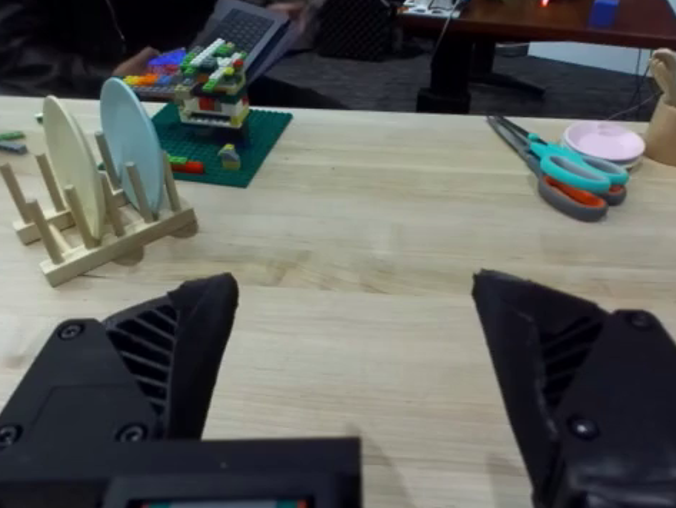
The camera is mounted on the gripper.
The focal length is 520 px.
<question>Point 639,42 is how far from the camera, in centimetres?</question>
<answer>114.9</answer>
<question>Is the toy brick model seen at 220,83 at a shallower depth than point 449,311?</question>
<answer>Nope.</answer>
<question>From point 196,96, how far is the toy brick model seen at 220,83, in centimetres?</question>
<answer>3.5</answer>
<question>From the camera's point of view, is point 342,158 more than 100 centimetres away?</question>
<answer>Nope.</answer>
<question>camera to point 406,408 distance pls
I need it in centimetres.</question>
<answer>32.5</answer>
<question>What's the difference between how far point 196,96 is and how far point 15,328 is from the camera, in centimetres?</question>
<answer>14.6</answer>
